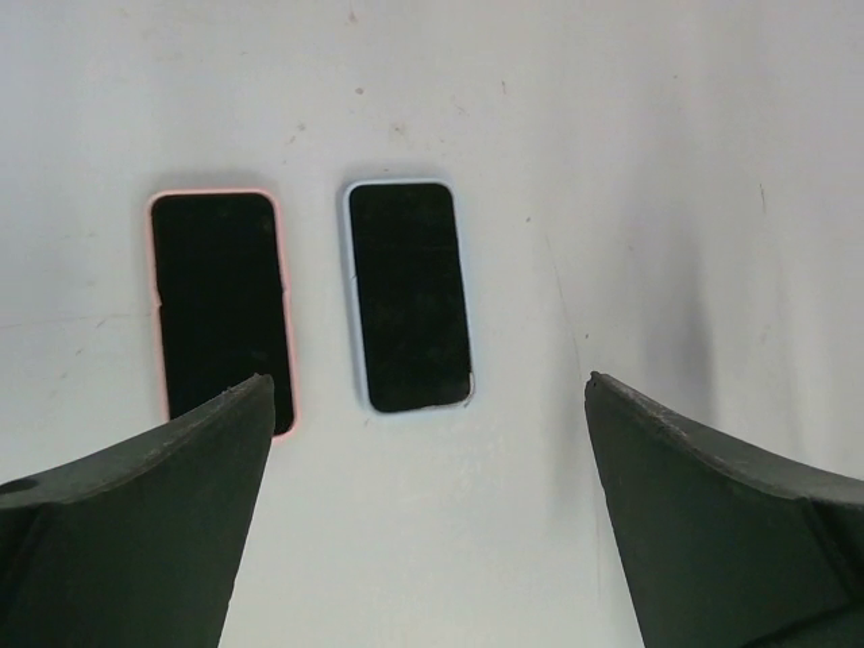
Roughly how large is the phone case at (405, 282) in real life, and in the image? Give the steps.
Physical size: about 14.9 cm
Endpoints: (394, 179), (419, 409)
Apparent size = sqrt((419 - 394)^2 + (409 - 179)^2) = 231 px
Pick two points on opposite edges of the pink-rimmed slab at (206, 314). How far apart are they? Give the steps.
Physical size: about 7.2 cm
Endpoints: (155, 318), (287, 309)
Apparent size = sqrt((287 - 155)^2 + (318 - 309)^2) = 132 px
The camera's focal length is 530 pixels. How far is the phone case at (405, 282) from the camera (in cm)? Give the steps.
Distance from the camera = focal length * physical size / apparent size = 530 * 14.9 / 231 = 34.2 cm
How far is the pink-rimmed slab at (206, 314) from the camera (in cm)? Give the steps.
Distance from the camera = focal length * physical size / apparent size = 530 * 7.2 / 132 = 28.9 cm
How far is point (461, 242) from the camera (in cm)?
35.6
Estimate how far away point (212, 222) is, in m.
0.304
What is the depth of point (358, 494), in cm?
32.2
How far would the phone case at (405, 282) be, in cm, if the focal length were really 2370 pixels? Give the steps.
Distance from the camera = focal length * physical size / apparent size = 2370 * 14.9 / 231 = 152.9 cm
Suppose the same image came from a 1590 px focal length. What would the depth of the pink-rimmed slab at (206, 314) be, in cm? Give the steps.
Distance from the camera = focal length * physical size / apparent size = 1590 * 7.2 / 132 = 86.7 cm
